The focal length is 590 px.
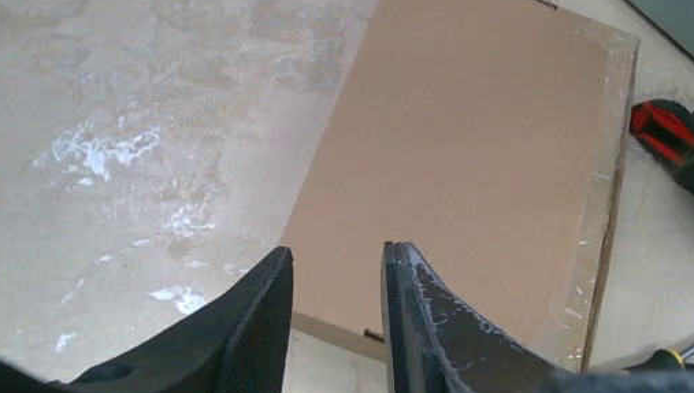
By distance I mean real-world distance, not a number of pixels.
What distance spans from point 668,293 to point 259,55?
13.45 inches

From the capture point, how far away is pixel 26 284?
1.186 ft

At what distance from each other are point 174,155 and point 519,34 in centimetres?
24.6

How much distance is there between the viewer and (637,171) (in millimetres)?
440

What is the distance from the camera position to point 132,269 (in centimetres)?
37.2

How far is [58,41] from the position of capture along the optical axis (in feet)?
1.350

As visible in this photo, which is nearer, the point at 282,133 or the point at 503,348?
the point at 503,348

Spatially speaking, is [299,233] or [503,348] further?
[299,233]

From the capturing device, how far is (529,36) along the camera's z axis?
15.30 inches

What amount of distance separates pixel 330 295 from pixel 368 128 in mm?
102

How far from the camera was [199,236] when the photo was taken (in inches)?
15.08

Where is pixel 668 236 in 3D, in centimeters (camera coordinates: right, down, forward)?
(23.9, 2.9, 42.6)

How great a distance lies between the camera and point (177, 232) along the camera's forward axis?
1.254 ft

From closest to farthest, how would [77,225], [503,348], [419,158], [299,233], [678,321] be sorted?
[503,348]
[299,233]
[419,158]
[77,225]
[678,321]

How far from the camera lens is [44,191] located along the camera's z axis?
14.94 inches

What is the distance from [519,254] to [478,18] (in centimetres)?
16.1

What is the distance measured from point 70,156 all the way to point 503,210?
277mm

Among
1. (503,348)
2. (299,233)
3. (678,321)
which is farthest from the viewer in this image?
(678,321)

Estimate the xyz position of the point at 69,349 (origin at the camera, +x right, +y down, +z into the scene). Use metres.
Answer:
(-0.160, 0.088, 0.354)

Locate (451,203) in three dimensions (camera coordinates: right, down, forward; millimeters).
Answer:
(61, 4, 345)

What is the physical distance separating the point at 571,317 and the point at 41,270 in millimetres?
314

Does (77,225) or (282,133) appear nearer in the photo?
(77,225)

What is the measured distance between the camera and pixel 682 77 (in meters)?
0.474
